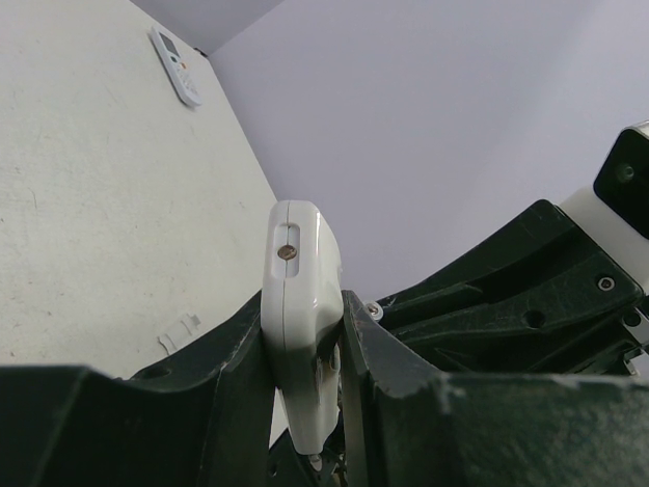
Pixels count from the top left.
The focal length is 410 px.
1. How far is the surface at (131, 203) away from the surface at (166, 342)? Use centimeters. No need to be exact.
15cm
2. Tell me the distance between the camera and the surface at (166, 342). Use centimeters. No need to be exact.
37cm
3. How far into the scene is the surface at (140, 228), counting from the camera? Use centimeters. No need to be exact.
42cm
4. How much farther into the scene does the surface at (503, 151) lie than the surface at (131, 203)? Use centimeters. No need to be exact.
35cm
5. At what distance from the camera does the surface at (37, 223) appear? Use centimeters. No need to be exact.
31cm
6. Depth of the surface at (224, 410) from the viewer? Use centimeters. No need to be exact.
7cm
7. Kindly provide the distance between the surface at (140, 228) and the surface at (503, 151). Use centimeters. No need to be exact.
65cm
